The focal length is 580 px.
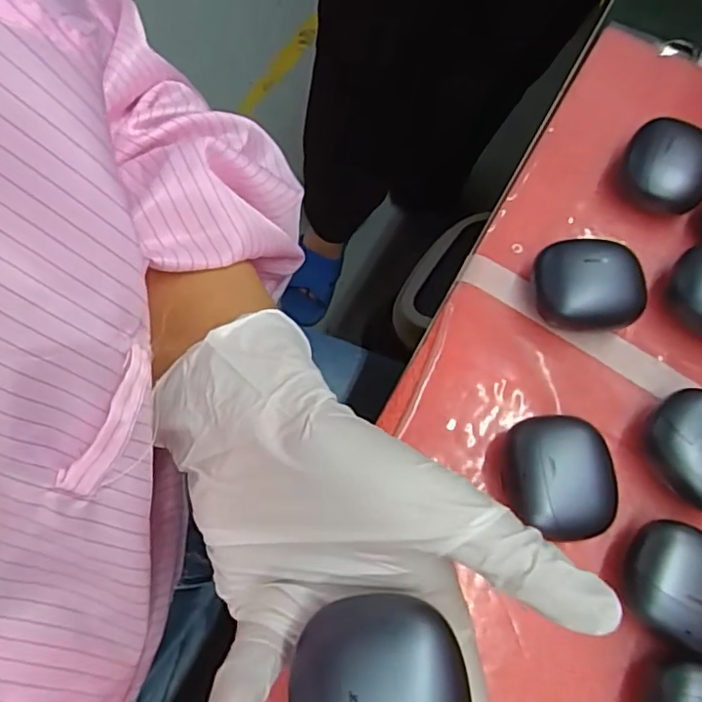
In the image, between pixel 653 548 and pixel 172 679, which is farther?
pixel 172 679

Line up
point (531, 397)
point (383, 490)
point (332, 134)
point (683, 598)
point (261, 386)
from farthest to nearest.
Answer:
point (332, 134)
point (531, 397)
point (683, 598)
point (261, 386)
point (383, 490)

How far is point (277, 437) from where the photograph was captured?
6.83 inches

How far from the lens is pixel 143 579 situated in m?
0.204

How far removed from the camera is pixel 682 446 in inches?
10.69

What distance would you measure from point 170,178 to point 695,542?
0.885 feet

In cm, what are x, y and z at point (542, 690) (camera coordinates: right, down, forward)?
(8.5, 15.1, 25.9)

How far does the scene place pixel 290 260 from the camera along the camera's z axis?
280 millimetres

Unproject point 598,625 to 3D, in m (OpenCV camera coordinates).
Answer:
(0.067, 0.074, 0.157)

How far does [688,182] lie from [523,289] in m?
0.110

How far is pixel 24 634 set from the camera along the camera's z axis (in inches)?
6.49

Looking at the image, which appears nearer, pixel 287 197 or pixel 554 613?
pixel 554 613

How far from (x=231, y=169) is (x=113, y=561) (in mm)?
152

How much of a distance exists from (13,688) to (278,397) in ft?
0.350

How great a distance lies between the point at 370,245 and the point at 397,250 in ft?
0.188

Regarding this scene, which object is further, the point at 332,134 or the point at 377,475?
the point at 332,134

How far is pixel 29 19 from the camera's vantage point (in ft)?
0.408

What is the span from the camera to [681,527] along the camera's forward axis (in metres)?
0.264

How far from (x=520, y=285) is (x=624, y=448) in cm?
10.2

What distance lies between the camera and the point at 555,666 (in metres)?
0.263

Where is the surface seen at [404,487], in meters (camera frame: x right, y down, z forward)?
(0.015, 0.038, 0.162)

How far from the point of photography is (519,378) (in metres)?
0.308

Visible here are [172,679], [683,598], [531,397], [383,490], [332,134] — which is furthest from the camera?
[332,134]
